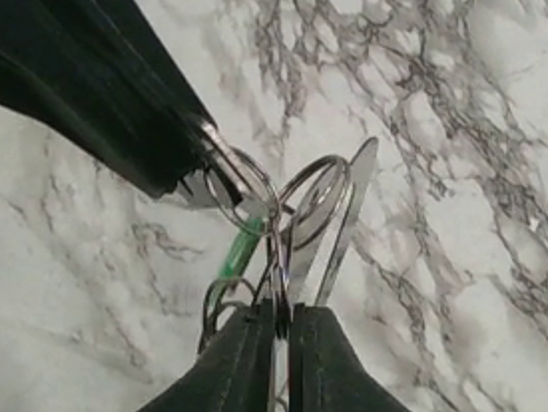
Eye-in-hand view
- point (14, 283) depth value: 13.9 in
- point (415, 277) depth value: 15.6 in
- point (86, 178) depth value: 15.0 in
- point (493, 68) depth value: 18.5 in
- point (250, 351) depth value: 4.5 in
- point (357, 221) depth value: 15.9 in
